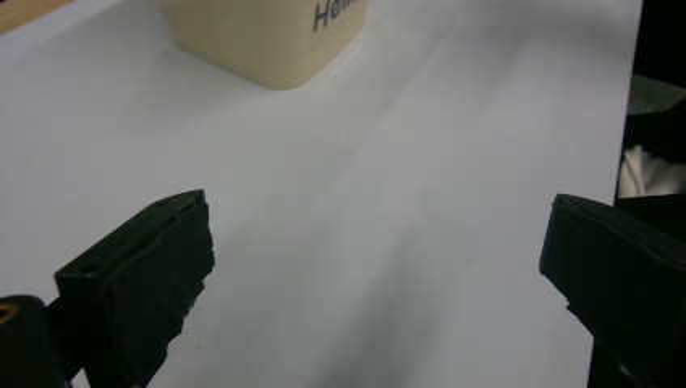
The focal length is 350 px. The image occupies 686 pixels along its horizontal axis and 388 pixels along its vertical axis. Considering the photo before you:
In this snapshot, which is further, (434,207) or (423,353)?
(434,207)

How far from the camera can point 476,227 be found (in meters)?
0.225

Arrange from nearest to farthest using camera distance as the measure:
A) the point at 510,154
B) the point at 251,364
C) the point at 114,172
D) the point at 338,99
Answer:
the point at 251,364 → the point at 114,172 → the point at 510,154 → the point at 338,99

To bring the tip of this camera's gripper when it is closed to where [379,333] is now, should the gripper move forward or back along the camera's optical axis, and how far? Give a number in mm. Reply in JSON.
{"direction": "forward", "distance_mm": 72}

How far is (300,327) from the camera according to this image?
185 mm

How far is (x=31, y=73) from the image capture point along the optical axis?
28.5 cm

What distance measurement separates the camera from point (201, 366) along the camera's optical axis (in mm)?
172

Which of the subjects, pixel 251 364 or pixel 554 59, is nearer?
pixel 251 364

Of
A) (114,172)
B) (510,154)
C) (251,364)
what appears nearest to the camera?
(251,364)

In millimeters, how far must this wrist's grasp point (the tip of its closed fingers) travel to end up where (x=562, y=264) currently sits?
53

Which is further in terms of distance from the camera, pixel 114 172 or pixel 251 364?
pixel 114 172

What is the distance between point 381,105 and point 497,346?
0.189 m

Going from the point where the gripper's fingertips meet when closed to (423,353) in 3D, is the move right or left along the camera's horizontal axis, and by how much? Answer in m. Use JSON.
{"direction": "right", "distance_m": 0.032}

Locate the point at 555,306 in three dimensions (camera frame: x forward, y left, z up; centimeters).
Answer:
(19.9, -12.1, -6.4)

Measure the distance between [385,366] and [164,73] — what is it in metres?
0.280

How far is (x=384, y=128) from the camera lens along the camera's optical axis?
0.270 meters

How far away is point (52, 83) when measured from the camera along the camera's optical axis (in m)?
0.280

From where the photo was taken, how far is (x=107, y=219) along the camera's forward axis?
0.702 ft

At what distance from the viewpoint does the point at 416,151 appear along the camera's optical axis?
25.9 cm

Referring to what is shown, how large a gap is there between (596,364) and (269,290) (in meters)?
0.188

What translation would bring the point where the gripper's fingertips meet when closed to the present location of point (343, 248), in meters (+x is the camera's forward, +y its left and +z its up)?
(0.098, 0.009, -0.025)

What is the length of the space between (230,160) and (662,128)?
14.61 inches

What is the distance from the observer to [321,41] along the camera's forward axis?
281mm

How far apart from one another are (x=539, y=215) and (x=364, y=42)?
21.7cm

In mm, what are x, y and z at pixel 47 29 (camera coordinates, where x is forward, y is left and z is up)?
(318, 270, 150)

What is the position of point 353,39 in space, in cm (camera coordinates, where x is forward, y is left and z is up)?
(33.3, -1.0, 14.7)

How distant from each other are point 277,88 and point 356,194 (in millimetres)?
119
